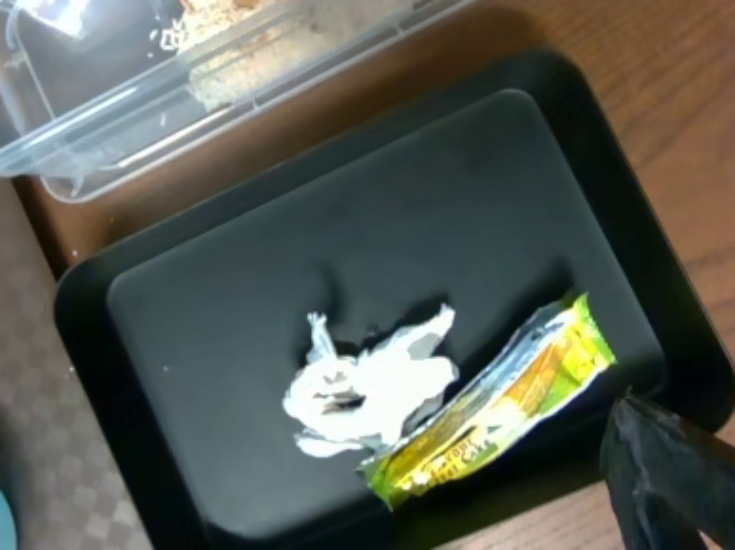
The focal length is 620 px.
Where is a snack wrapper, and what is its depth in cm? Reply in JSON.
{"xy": [557, 355], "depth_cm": 28.7}
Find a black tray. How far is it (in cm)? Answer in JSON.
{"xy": [470, 205], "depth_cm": 30.9}
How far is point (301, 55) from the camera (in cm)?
31.2
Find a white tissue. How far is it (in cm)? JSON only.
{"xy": [359, 397], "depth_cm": 30.3}
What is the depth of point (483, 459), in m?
0.289
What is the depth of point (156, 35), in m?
0.327
